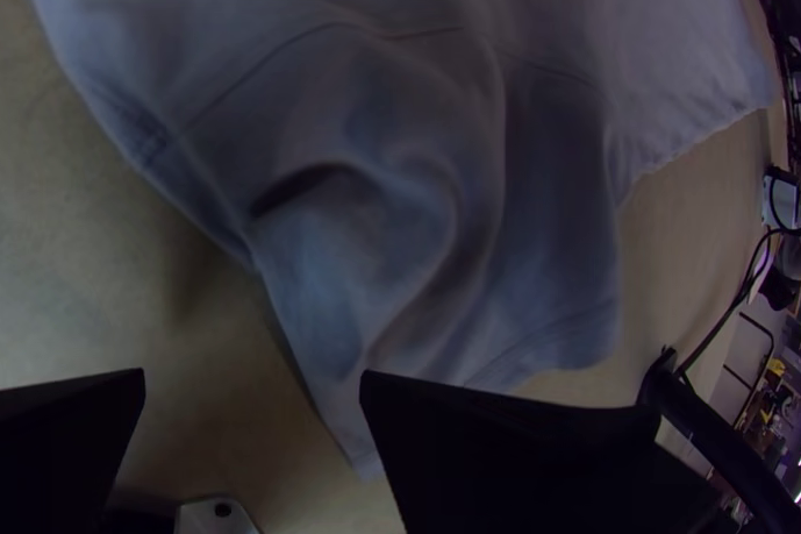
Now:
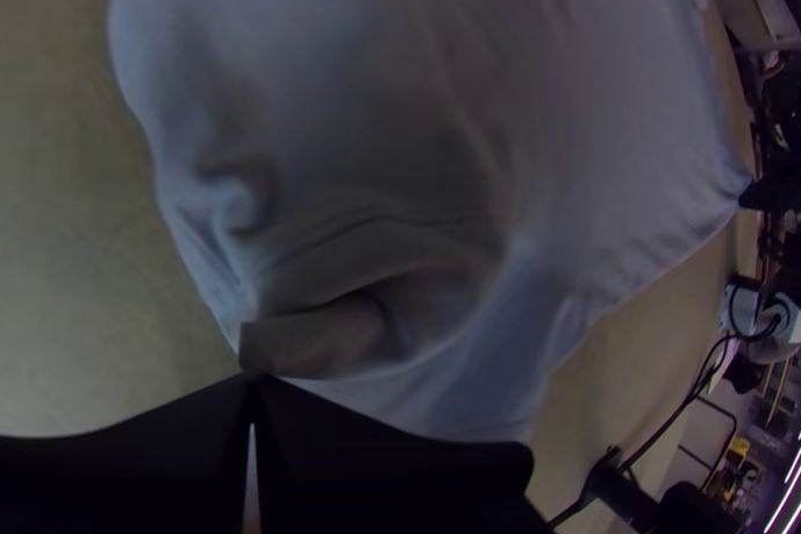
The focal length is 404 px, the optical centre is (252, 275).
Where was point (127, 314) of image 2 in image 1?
[53, 205]
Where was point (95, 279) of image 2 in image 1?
[17, 174]
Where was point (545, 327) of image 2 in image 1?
[581, 183]
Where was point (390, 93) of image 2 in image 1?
out of view
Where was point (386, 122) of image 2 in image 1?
out of view
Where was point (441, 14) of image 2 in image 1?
out of view
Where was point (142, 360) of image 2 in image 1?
[78, 257]
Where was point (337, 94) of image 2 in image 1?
out of view
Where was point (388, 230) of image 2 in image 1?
[348, 51]
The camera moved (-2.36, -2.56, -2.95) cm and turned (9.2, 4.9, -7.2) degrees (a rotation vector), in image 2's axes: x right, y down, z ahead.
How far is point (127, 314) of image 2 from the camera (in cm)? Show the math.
In image 1: (53, 205)
Lens distortion: too large to triangulate
Depth ≈ 13.8 cm
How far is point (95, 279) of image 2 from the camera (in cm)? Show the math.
In image 1: (17, 174)
Lens distortion: too large to triangulate
Depth ≈ 13.4 cm
